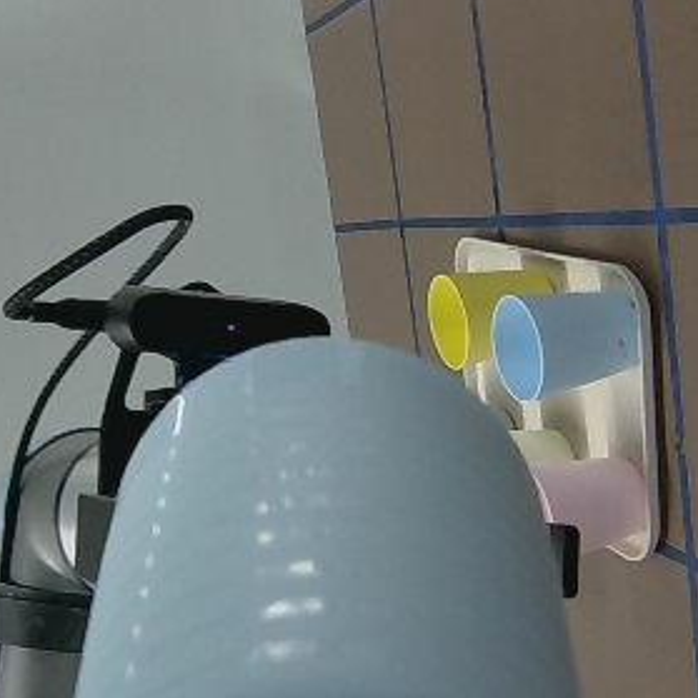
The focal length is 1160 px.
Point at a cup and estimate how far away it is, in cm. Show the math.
Location: (559, 341)
Endpoints: (494, 346), (639, 346)
Size in the image = 639 - 494 = 145 px
Real size ≈ 10.2 cm
Distance = focal length * real size / size in the image = 1160 * 10.2 / 145 = 81.6 cm
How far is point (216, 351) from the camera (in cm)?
45.1
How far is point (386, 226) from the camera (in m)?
1.278
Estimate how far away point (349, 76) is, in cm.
130.2
